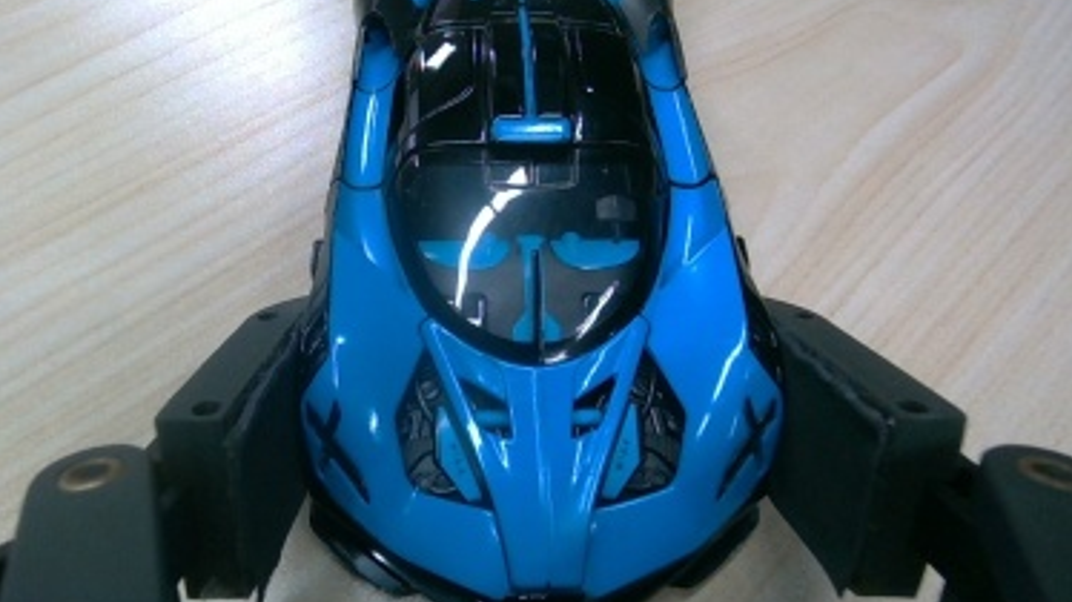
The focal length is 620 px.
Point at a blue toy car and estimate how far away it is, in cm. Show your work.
Position in the image: (540, 414)
Edge pixels: (313, 293), (755, 293)
Apparent size = 755 - 313 = 442 px
Actual size ≈ 5.8 cm
Distance from the camera = focal length × actual size / apparent size = 620 × 5.8 / 442 = 8.1 cm
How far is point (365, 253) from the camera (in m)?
0.08
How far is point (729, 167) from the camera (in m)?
0.14
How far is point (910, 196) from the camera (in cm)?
13.2
